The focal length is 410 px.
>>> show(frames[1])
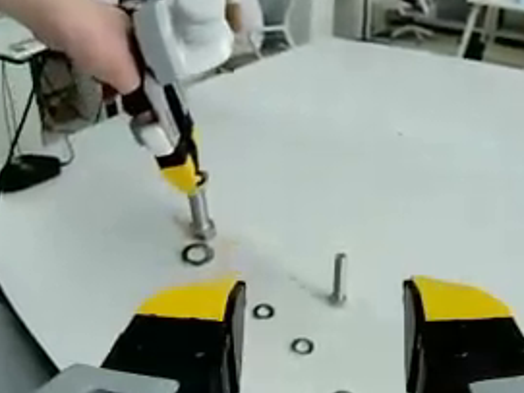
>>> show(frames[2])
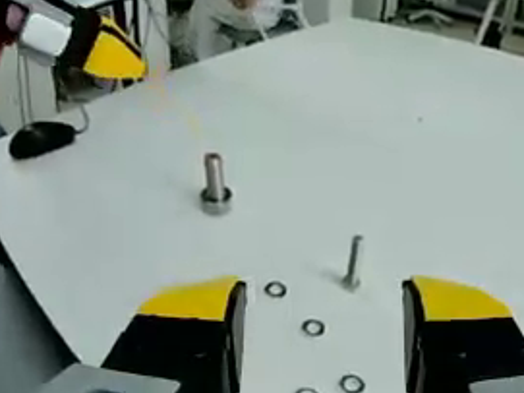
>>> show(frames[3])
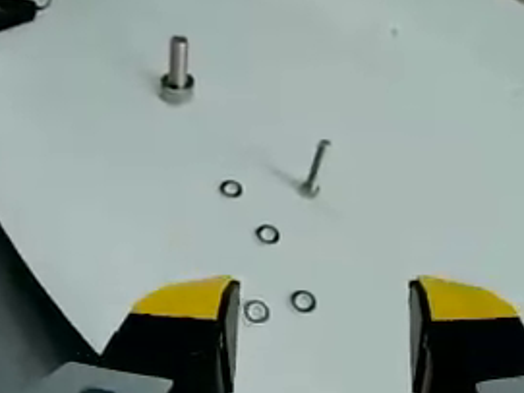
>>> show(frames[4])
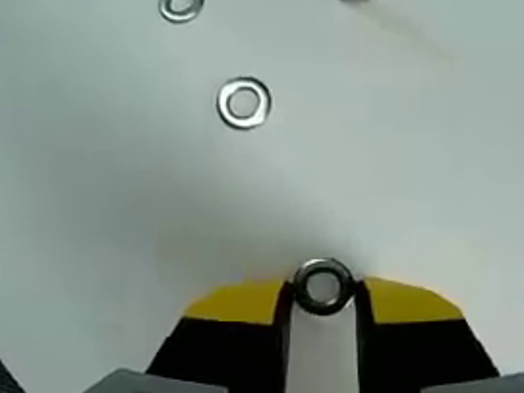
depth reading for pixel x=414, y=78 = 13.5 cm
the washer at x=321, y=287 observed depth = 13.2 cm
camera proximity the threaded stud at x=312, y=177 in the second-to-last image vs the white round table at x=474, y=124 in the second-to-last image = the threaded stud
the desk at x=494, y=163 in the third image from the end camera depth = 51.2 cm
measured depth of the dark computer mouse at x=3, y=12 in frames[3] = 43.5 cm
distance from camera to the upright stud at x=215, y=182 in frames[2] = 43.1 cm
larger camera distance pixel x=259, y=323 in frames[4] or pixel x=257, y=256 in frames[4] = pixel x=257, y=256 in frames[4]
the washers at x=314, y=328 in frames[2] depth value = 33.0 cm
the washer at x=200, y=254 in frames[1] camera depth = 43.5 cm
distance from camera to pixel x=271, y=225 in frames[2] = 43.5 cm
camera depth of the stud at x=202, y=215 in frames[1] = 44.2 cm
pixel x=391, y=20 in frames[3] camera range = 61.3 cm
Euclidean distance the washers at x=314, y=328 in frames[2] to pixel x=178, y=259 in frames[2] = 14.6 cm
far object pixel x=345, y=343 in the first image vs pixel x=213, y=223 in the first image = pixel x=213, y=223 in the first image
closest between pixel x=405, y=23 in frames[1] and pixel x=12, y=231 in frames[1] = pixel x=12, y=231 in frames[1]
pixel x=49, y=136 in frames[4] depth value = 15.2 cm
